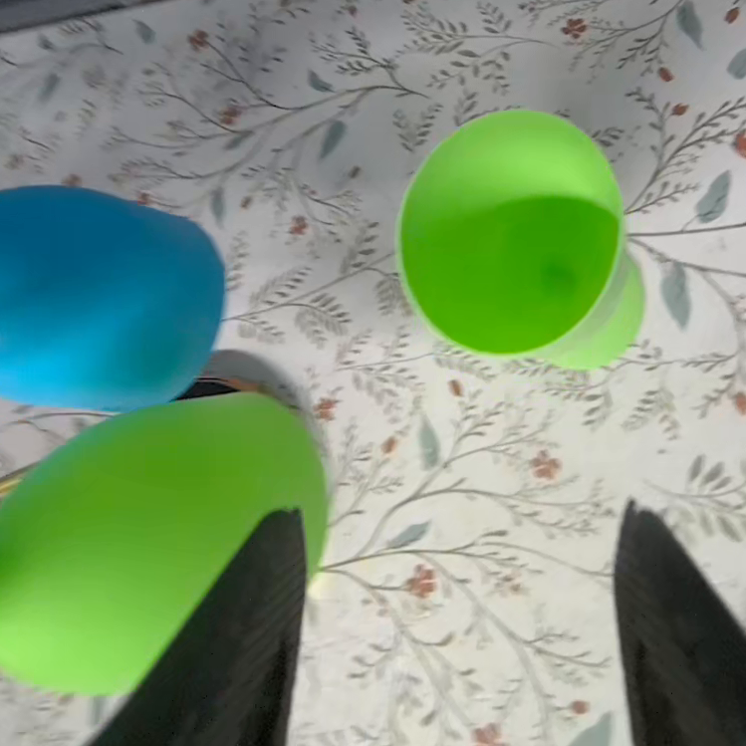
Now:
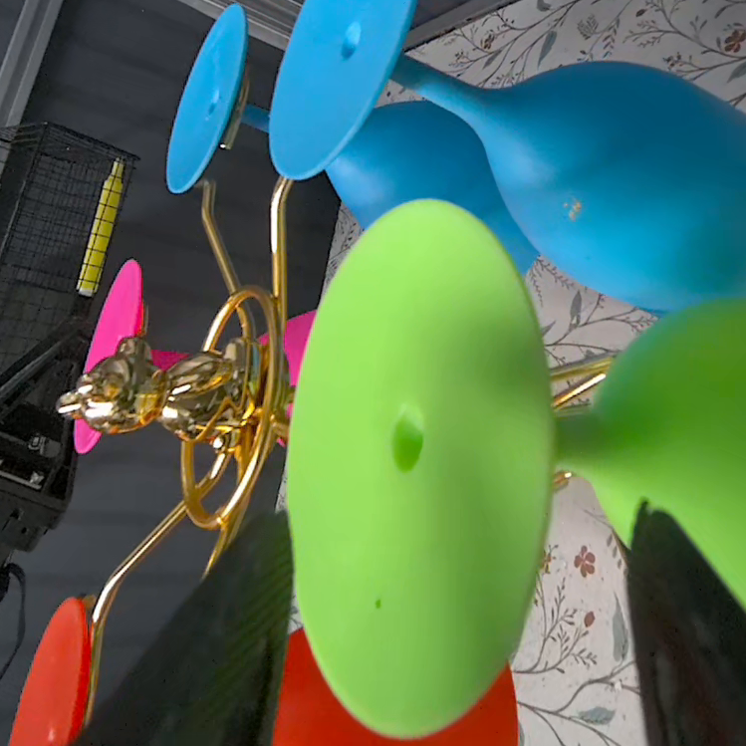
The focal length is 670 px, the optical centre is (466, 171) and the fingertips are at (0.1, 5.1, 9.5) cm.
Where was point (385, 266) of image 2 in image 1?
out of view
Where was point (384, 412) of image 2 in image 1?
out of view
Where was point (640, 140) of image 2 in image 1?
[62, 268]
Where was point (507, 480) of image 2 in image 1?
out of view
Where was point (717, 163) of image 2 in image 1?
[145, 276]
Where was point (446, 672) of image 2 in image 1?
out of view
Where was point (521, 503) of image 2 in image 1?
out of view
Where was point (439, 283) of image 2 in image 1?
out of view
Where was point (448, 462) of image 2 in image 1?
out of view
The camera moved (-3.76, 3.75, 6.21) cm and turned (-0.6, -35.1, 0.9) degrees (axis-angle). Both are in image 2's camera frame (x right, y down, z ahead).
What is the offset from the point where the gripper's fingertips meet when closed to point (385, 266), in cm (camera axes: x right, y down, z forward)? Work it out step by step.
Match in image 1: out of view, so can't triangulate
Estimated depth: about 12.6 cm
Right of the camera = (x - centre x) * depth / focal length = (385 - 466) * 12.6 / 670 = -1.5 cm
Down from the camera = (y - centre y) * depth / focal length = (266 - 171) * 12.6 / 670 = 1.8 cm
Offset = (right, down, depth) - fingertips = (-1.5, 1.8, 12.6) - (0.1, 5.1, 9.5) = (-1.6, -3.3, 3.1) cm
Between the fingers? no
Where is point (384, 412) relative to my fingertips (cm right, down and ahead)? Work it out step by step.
Match in image 1: out of view, so can't triangulate
Estimated depth: about 11.9 cm
Right of the camera: about -1.4 cm
Down from the camera: about 4.0 cm
Offset = (right, down, depth) - fingertips = (-1.4, 4.0, 11.9) - (0.1, 5.1, 9.5) = (-1.5, -1.1, 2.4) cm
Between the fingers? no
